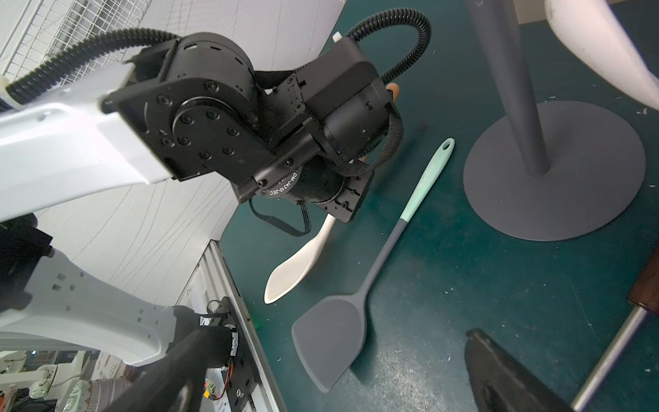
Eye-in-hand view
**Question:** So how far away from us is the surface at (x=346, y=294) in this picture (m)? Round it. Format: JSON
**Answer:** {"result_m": 0.37}

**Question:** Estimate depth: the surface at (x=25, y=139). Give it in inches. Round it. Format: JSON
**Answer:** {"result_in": 6}

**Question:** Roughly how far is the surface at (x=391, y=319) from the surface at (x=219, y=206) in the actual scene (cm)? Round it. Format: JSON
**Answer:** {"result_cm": 56}

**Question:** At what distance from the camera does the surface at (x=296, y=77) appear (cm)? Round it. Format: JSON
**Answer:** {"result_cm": 17}

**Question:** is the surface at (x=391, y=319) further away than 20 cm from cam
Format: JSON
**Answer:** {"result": true}

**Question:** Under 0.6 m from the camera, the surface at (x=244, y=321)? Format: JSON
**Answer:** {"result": true}

